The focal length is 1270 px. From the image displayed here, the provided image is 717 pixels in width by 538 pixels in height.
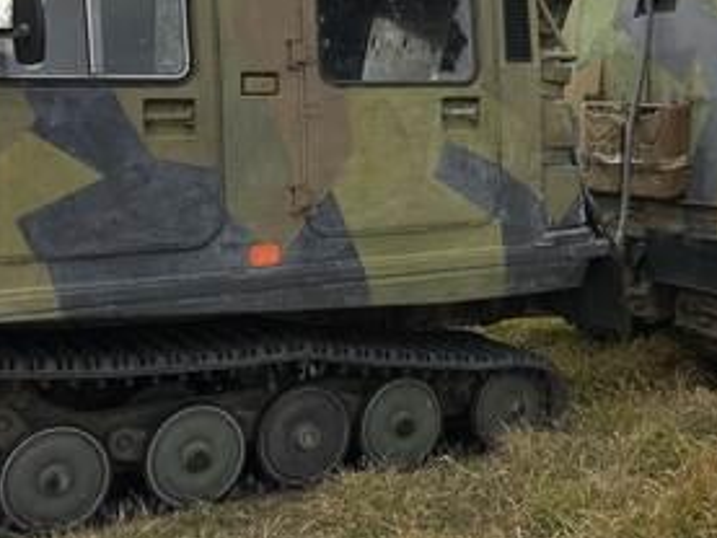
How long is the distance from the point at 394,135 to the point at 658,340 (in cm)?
382

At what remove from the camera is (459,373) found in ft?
20.2

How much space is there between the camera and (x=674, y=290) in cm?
783

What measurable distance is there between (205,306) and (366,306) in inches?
30.0

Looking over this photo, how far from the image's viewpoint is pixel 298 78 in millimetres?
5467

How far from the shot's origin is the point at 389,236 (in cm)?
573

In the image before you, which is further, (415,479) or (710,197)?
(710,197)

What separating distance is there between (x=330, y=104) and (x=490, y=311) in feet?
4.86

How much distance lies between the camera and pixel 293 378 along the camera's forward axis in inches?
226

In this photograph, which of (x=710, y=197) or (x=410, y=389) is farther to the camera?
(x=710, y=197)

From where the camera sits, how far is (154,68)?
17.2 feet

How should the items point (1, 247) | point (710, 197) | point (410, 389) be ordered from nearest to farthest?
point (1, 247) < point (410, 389) < point (710, 197)

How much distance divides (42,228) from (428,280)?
5.71 feet

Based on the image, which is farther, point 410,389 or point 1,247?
point 410,389

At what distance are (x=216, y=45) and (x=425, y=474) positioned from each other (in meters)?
2.06

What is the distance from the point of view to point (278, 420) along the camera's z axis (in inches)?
225

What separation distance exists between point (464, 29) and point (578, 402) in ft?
8.27

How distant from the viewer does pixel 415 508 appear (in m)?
5.14

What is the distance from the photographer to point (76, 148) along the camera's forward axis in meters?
5.09

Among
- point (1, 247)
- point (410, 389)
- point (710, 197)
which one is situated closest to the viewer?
point (1, 247)

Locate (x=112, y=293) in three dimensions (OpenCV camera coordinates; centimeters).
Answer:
(-99, 9, 519)

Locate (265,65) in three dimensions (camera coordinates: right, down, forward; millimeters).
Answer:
(-396, -867, 5393)

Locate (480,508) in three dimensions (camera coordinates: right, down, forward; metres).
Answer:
(0.49, 0.96, 5.14)
